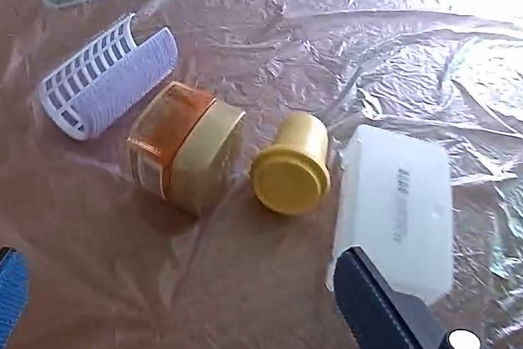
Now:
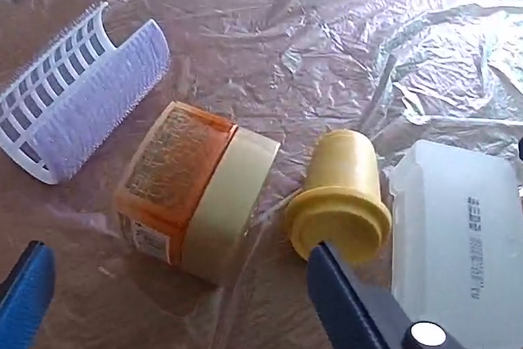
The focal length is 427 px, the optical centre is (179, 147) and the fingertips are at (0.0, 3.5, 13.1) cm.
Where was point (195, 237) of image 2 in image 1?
[178, 175]
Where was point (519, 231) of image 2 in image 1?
[446, 200]
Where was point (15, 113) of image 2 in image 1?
[60, 89]
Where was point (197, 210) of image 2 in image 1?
[179, 153]
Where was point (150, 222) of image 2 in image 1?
[146, 160]
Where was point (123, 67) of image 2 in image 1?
[142, 61]
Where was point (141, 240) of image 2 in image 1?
[145, 180]
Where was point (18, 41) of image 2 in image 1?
[63, 39]
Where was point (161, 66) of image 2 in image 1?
[170, 63]
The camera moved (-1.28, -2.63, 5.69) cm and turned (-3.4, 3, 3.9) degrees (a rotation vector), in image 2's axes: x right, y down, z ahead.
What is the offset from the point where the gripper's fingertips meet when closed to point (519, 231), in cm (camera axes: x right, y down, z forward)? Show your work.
In image 1: (446, 200)
Lens distortion: too large to triangulate
Depth: about 12.4 cm
Right of the camera: about 13.2 cm
Down from the camera: about 3.3 cm
From the fingertips = (right, down, depth) - fingertips = (13.2, 3.3, 12.4) - (0.0, 3.5, 13.1) = (13.2, -0.2, -0.7) cm
Between the fingers? no
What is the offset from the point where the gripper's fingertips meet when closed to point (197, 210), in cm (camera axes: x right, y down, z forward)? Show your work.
In image 1: (179, 153)
Lens distortion: small
With the camera's turn undone = (179, 153) rotated by (3.4, -3, -3.9) degrees = (156, 128)
Disparity in y = 128 - 210 = -82 px
Pixels from centre = 128 - 147 = -19 px
Depth = (focal length * move down - pixels from centre * move ahead) / disparity = (427 * (-2.63) - (-19) * 5.69) / (-82) = (-1123.01 - (-108.11)) / (-82) = -1014.9 / (-82) = 12.4 cm
Right of the camera = (x - centre x) * depth / focal length = (197 - 179) * 12.4 / 427 = 0.5 cm
Down from the camera = (y - centre y) * depth / focal length = (210 - 147) * 12.4 / 427 = 1.8 cm
From the fingertips = (right, down, depth) - fingertips = (0.5, 1.8, 12.4) - (0.0, 3.5, 13.1) = (0.5, -1.7, -0.7) cm
Between the fingers? maybe
